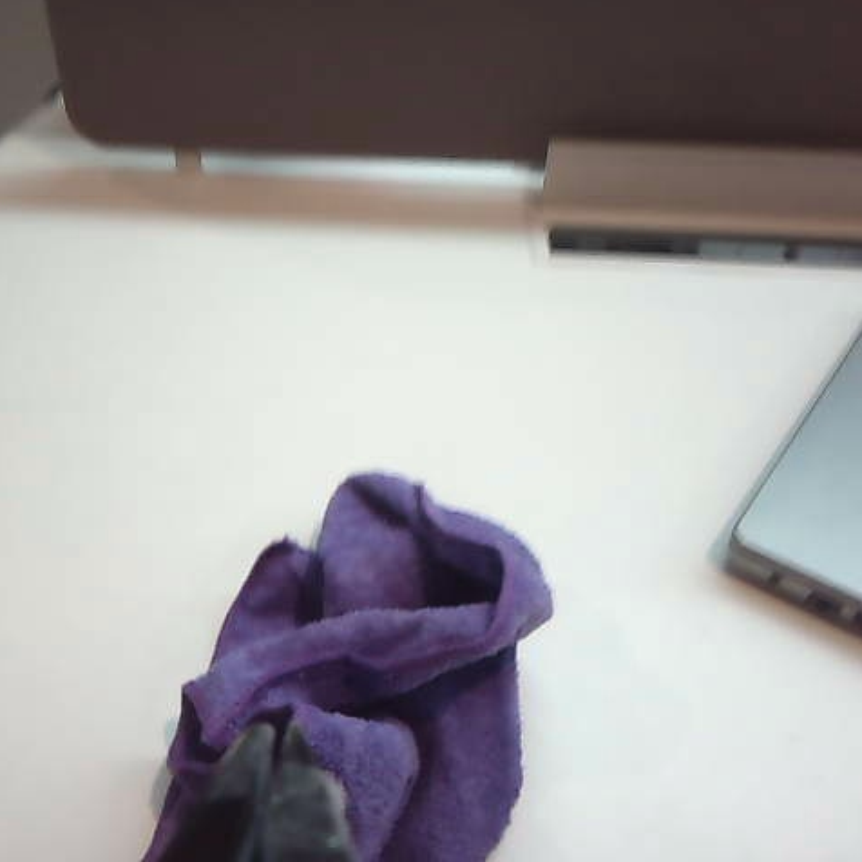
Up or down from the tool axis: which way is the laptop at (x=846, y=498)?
Down
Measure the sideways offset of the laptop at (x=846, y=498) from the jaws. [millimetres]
235 millimetres to the right
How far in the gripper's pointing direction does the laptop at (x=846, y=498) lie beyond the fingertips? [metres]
About 0.258 metres
